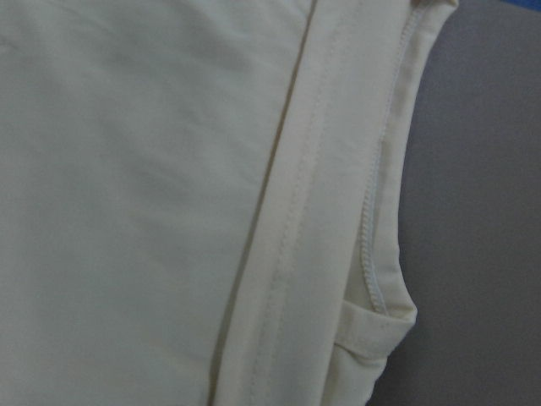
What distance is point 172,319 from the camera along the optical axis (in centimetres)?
15.7

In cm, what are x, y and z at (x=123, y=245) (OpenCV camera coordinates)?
(-6.0, 1.8, 15.9)

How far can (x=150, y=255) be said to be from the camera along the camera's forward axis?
6.27 inches

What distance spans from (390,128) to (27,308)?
0.170 metres

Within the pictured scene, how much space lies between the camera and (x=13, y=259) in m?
0.154

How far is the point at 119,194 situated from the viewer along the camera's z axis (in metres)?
0.161

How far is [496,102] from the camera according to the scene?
18.9 centimetres

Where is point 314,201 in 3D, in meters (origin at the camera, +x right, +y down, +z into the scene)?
(0.019, 0.000, 0.170)

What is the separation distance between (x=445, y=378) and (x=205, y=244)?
0.119m

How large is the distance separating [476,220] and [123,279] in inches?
6.21

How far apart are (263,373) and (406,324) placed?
6.2 centimetres

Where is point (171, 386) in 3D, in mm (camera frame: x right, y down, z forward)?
(-39, 72, 153)

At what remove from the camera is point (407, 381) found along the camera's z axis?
169 millimetres

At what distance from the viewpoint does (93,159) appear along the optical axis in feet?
0.530

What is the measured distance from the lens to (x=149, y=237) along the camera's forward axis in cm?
16.0

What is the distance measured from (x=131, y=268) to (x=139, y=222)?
1.9cm

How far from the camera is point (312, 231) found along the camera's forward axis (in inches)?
6.63

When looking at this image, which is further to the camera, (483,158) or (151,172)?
(483,158)

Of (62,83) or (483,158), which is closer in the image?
(62,83)

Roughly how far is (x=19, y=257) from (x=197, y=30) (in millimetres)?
119
